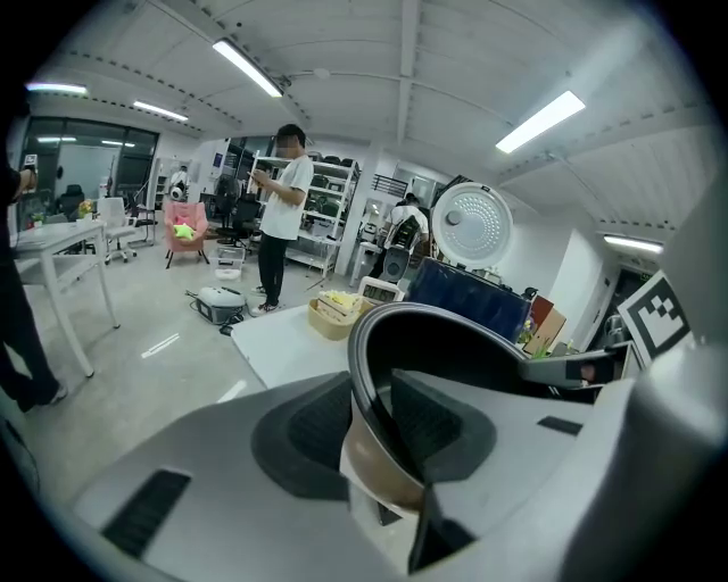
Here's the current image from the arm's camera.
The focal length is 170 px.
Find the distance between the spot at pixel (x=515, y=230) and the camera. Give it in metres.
3.21
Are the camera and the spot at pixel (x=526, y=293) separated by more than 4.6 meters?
no
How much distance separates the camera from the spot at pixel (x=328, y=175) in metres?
2.68
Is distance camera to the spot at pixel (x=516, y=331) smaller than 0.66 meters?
yes
